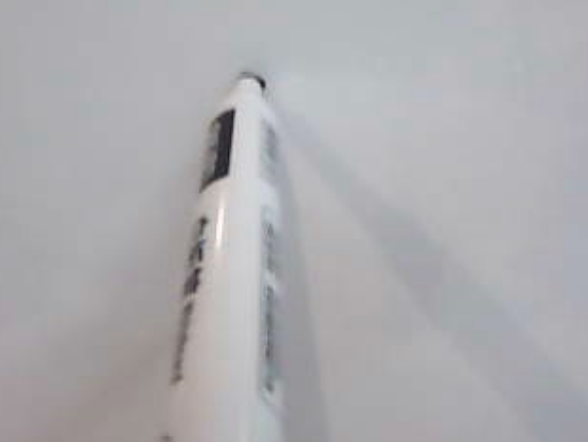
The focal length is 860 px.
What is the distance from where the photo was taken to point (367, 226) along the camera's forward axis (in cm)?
21.9

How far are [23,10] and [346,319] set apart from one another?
0.126 m

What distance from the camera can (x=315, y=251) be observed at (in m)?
0.222

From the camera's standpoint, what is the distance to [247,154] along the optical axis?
0.589 ft

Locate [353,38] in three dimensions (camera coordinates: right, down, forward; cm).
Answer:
(1.5, -4.6, 21.5)

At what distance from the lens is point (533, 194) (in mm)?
205

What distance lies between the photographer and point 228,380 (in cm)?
11.2

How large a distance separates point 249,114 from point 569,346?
0.096 metres

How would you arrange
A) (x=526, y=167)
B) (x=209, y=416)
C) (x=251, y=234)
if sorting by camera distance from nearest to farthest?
(x=209, y=416) → (x=251, y=234) → (x=526, y=167)

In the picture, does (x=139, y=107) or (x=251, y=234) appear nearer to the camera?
(x=251, y=234)

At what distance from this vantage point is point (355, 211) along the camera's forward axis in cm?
22.0

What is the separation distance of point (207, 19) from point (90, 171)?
0.058 metres

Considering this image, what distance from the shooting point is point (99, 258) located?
258mm

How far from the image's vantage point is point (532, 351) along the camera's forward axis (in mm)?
215

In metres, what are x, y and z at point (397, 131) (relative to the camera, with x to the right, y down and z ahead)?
(0.026, -0.022, 0.216)

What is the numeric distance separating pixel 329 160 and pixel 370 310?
3.9cm

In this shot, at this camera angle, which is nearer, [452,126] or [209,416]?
[209,416]

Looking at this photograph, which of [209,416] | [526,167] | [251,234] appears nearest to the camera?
[209,416]

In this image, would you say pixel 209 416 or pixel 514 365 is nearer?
pixel 209 416

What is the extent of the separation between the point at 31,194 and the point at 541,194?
0.491ft

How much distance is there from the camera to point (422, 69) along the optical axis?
0.210m

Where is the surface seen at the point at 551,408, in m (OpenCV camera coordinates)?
(0.063, 0.046, 0.216)

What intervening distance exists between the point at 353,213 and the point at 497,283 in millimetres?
39
